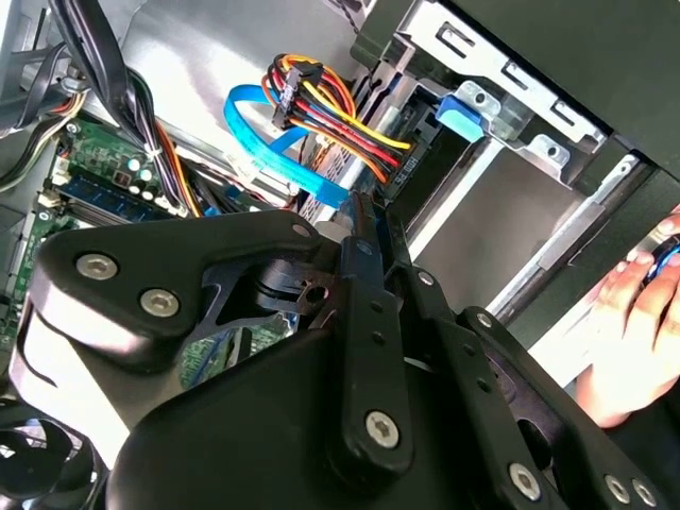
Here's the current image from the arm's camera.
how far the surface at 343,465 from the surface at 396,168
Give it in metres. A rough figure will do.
0.11 m

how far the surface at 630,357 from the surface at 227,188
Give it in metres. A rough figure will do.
0.37 m

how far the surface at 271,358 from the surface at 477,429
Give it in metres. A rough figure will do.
0.04 m

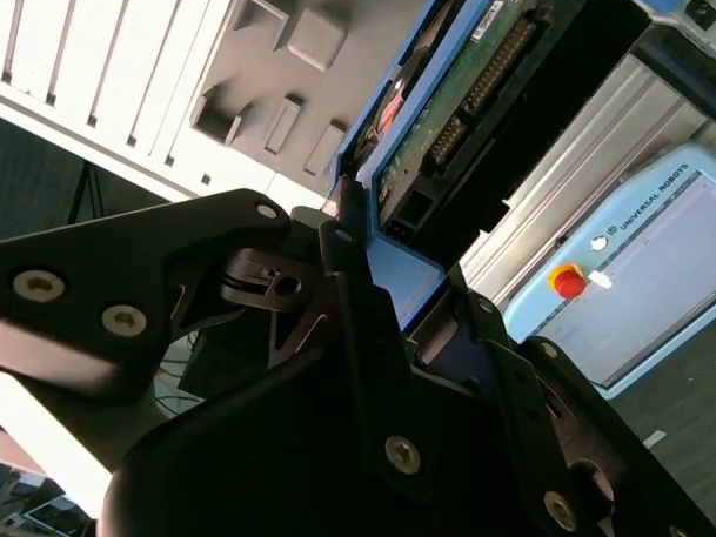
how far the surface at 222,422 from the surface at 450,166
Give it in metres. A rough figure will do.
0.09 m

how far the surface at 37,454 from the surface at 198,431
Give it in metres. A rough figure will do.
0.03 m

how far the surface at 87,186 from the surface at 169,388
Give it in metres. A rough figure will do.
0.73 m

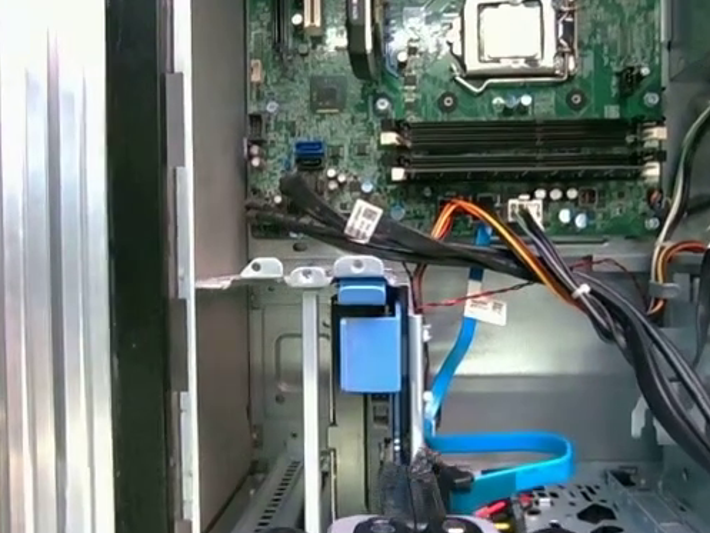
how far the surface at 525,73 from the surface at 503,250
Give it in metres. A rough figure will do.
0.11 m

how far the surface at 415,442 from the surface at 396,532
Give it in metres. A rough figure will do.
0.09 m

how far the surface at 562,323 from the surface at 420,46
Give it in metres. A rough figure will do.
0.19 m

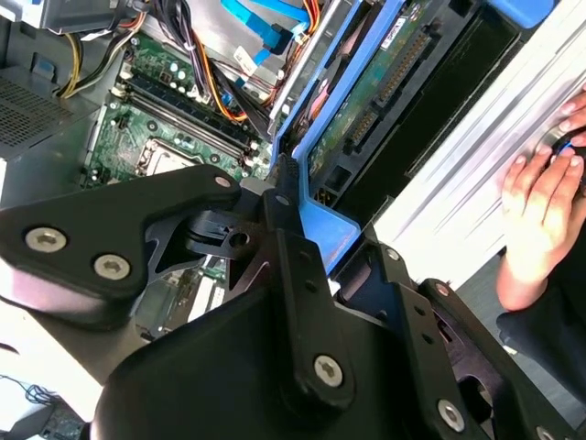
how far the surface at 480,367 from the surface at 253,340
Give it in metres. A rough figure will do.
0.07 m

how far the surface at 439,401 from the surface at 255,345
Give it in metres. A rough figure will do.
0.04 m

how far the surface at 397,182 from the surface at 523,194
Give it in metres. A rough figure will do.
0.35 m

